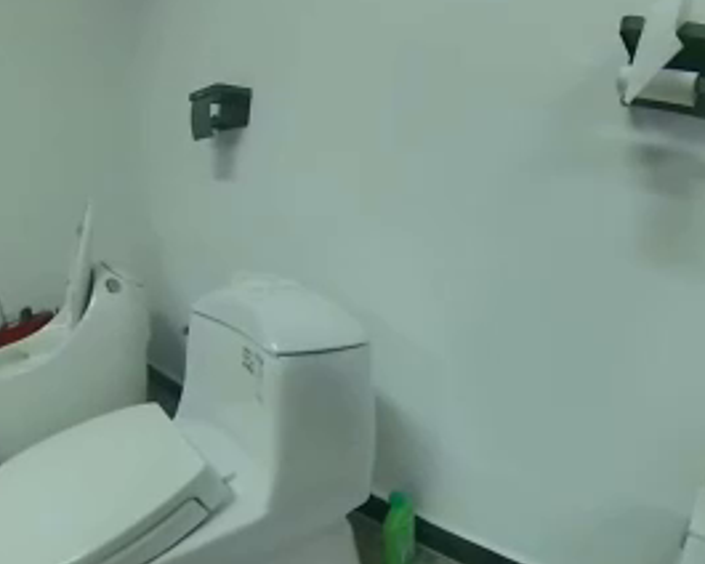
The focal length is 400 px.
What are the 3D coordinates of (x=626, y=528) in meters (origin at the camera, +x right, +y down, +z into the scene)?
(0.469, 0.444, 0.518)

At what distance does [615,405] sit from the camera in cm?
53.9

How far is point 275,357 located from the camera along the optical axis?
58.5 cm

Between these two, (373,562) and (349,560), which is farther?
(373,562)

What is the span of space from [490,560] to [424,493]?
22.8 centimetres

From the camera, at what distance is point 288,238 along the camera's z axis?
112.3 cm

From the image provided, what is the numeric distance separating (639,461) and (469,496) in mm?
404

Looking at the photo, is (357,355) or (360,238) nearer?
(357,355)

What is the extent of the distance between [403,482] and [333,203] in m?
0.677

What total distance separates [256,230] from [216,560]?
2.839ft

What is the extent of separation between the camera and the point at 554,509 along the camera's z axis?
2.067 ft

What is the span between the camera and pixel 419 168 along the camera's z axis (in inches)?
31.80

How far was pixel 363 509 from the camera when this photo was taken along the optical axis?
1064 mm

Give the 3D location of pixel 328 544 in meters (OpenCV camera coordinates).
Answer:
(-0.087, 0.501, 0.732)

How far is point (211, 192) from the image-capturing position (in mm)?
1410

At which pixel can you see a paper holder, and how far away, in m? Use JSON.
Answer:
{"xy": [685, 59], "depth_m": 0.397}

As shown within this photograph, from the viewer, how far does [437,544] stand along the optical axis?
85.6 cm

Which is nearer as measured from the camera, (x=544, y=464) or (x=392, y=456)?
(x=544, y=464)
